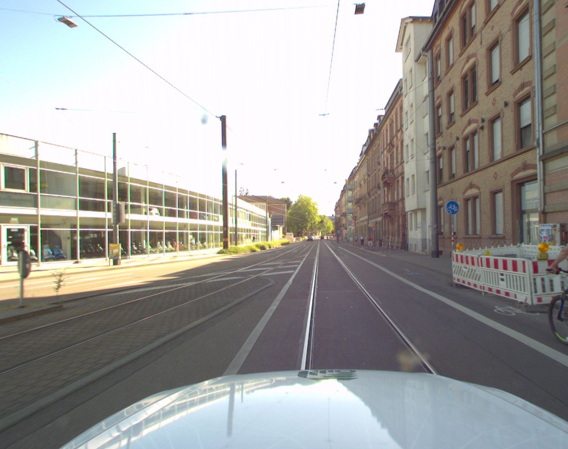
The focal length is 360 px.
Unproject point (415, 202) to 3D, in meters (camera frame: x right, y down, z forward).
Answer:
(10.16, -1.62, 26.32)

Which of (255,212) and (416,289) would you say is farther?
(255,212)

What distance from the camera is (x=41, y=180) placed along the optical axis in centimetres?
2460

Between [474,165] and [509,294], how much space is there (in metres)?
12.1

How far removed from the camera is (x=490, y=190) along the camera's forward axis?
1561 cm

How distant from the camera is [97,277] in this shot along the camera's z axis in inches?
621

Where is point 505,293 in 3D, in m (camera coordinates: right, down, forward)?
(5.15, 1.57, 7.70)

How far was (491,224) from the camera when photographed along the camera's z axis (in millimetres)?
15572

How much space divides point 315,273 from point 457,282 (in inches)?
212

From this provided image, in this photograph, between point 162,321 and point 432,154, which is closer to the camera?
point 162,321

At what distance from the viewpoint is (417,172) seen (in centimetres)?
2587

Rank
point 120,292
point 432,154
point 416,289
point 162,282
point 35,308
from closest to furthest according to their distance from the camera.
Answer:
point 35,308, point 416,289, point 120,292, point 162,282, point 432,154

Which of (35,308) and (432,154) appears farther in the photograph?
(432,154)

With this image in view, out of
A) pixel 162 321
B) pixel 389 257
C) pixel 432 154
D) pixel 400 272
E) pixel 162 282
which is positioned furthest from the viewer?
pixel 389 257

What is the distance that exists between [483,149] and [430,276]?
7703 millimetres

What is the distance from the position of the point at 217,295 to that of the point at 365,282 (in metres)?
4.54

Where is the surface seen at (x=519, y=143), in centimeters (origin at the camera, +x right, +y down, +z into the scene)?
(944, -320, 1339)

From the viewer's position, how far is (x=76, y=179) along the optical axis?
24.2 metres

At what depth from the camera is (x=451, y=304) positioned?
730 cm

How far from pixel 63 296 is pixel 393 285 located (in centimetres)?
926

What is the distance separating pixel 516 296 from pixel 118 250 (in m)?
21.1

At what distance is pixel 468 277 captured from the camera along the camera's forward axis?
9.73 m

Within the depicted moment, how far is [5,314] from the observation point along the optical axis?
24.1ft
